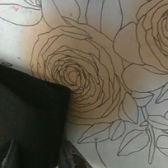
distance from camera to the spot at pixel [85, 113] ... 14.0 cm.
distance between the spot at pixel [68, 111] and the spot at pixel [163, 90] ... 4.1 cm.
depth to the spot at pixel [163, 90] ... 12.1 cm.
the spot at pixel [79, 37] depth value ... 12.5 cm.
